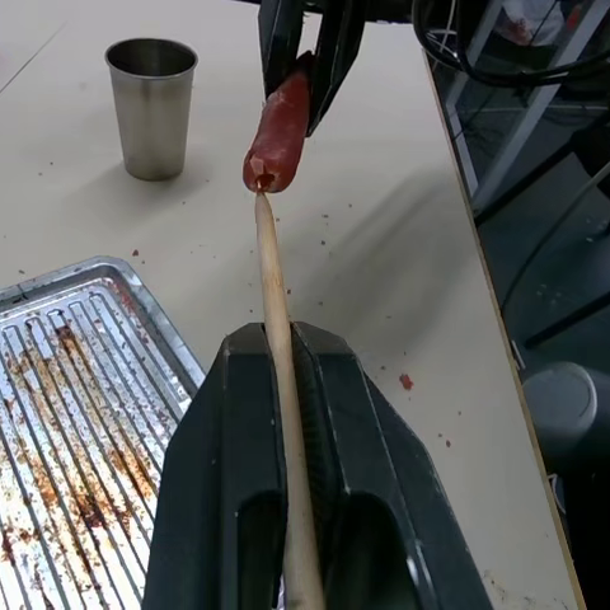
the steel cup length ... 9.9 cm
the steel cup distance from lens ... 33.4 cm
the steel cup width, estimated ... 5.0 cm
